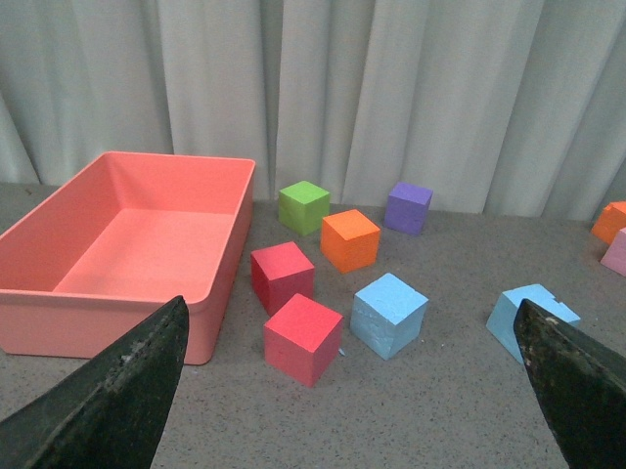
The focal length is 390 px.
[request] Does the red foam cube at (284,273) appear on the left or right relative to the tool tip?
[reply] Left.
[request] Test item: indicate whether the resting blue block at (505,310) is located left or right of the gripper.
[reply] Right.
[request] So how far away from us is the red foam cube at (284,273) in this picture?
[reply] About 45.6 cm.
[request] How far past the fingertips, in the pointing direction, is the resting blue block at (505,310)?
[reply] About 26.8 cm.
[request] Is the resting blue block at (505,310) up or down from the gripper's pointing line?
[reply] Down.
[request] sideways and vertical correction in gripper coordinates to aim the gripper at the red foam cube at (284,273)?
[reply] Left 4.3 cm; down 19.4 cm.
